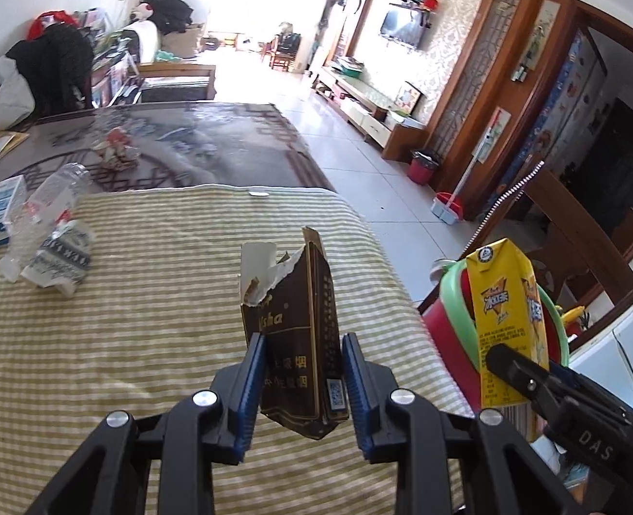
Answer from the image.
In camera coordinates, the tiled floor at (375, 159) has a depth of one hundred inches.
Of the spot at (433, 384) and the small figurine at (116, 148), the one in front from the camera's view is the spot at (433, 384).
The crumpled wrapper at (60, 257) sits nine inches from the camera.
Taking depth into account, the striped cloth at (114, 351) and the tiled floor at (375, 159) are one hundred three inches apart.
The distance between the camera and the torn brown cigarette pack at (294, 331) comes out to four inches.
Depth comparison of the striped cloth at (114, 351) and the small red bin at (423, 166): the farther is the small red bin.
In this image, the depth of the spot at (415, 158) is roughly ninety-three inches.
